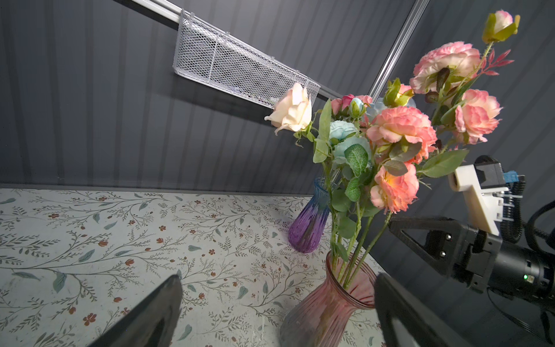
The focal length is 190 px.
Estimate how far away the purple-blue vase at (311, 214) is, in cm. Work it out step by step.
Physical size: about 8.1 cm
Opposite edges: (302, 211), (326, 221)
Size in pixels = sqrt((326 - 302)^2 + (221 - 211)^2) = 26 px
Depth = focal length * physical size / size in pixels = 190 * 8.1 / 26 = 59.2 cm
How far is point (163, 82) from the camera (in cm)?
51.6
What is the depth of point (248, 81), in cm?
55.2
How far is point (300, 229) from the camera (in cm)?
61.9
